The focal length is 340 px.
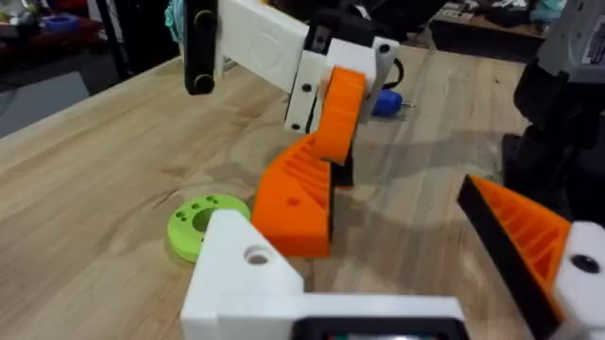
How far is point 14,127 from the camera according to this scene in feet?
4.16

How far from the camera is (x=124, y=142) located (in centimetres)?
52.0

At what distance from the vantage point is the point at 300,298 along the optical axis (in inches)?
4.17

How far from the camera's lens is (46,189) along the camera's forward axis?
1.417 ft

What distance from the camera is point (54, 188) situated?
1.424ft

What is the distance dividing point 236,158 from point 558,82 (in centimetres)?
38.4

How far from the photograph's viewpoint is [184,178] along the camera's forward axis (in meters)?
0.46

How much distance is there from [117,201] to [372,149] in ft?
1.16

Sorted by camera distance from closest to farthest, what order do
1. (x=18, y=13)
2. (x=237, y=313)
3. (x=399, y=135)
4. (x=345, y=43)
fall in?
(x=237, y=313) → (x=345, y=43) → (x=399, y=135) → (x=18, y=13)

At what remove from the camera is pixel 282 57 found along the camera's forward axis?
0.28 m

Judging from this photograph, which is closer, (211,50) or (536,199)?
(211,50)

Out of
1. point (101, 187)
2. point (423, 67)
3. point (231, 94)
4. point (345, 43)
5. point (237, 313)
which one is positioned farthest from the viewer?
point (423, 67)

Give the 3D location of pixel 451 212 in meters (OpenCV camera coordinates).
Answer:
(0.183, 0.048, 0.417)

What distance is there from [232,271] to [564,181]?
47.0cm

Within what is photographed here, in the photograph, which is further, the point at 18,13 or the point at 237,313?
the point at 18,13

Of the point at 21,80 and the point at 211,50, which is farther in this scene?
the point at 21,80

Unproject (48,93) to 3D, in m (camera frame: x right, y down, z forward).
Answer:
(-0.962, -0.308, 1.318)

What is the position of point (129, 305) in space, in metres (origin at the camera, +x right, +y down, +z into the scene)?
(-0.154, 0.119, 0.309)

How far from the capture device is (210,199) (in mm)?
399

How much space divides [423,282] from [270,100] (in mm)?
425

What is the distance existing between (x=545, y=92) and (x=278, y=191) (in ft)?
1.13

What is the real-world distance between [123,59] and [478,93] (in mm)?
2556

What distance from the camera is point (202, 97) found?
644 mm
